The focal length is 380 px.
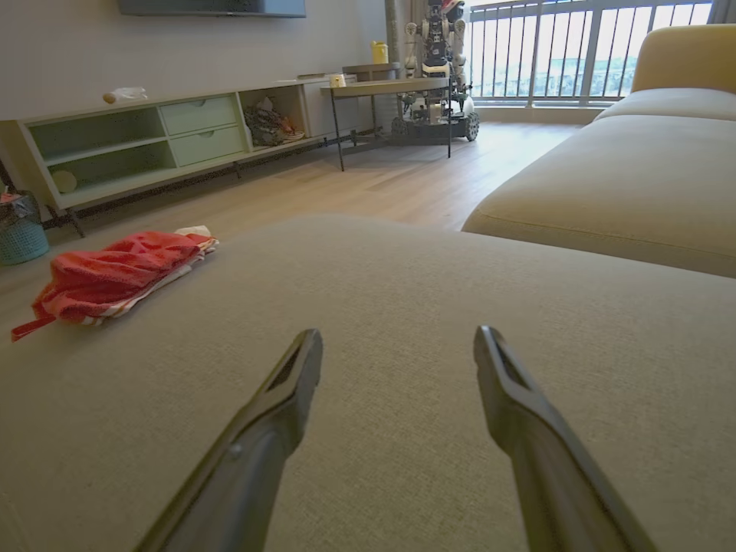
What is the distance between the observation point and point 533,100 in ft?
12.013

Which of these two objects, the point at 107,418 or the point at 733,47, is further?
the point at 733,47

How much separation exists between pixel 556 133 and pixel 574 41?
985 millimetres

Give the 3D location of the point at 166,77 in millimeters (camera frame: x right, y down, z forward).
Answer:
(-1137, -1120, 2274)

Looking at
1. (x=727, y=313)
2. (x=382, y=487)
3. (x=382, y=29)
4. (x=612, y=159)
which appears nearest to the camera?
(x=382, y=487)

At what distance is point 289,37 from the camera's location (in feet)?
9.270

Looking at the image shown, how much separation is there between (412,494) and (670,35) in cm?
295.1

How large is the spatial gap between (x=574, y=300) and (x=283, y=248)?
0.331m

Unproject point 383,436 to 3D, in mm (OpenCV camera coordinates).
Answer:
(9, 91, 208)

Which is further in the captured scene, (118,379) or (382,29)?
(382,29)

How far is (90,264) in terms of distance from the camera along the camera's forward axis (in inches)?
14.48

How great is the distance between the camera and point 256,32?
2.636m

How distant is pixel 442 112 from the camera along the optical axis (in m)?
3.043

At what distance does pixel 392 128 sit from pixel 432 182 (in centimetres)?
127.2

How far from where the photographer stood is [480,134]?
3230 millimetres

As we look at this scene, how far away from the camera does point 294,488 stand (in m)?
0.192

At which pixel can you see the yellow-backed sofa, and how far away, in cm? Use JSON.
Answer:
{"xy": [675, 175], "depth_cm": 62.8}

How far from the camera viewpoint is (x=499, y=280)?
13.28 inches
